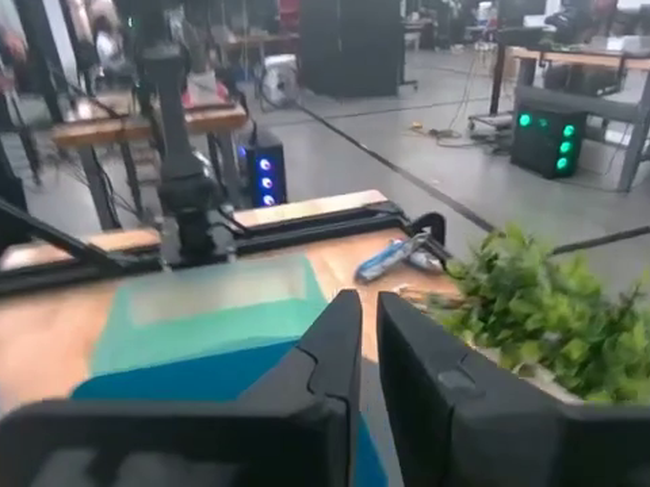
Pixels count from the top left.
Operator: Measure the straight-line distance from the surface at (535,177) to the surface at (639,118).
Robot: 76 centimeters
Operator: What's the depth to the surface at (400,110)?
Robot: 554 centimeters
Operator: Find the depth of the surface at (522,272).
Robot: 42 centimeters
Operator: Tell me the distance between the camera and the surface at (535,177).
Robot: 339 centimeters
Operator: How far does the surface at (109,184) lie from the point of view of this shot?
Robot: 197 centimeters
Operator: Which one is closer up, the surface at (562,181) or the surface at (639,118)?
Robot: the surface at (639,118)
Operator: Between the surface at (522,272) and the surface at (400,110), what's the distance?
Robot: 547 centimeters
